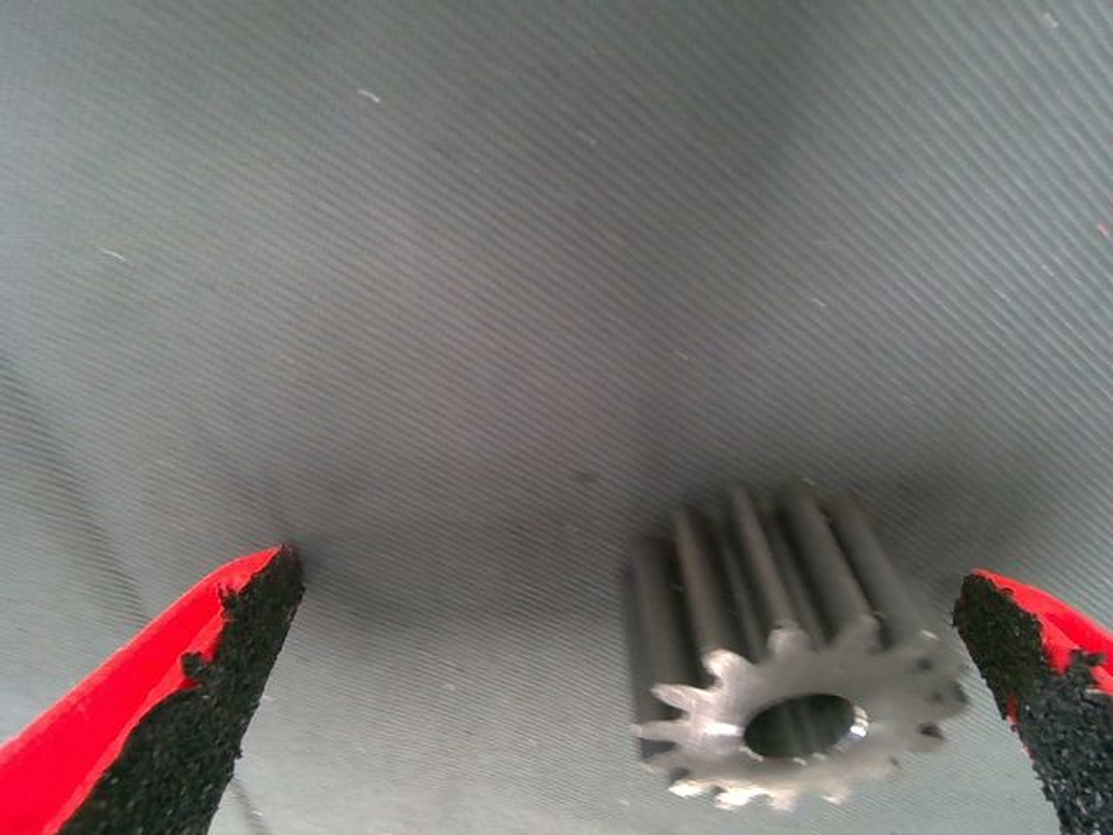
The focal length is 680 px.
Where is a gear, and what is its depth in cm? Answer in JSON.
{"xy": [825, 677], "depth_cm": 7.2}
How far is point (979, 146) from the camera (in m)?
0.069
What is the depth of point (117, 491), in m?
0.089
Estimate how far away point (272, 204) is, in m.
0.069
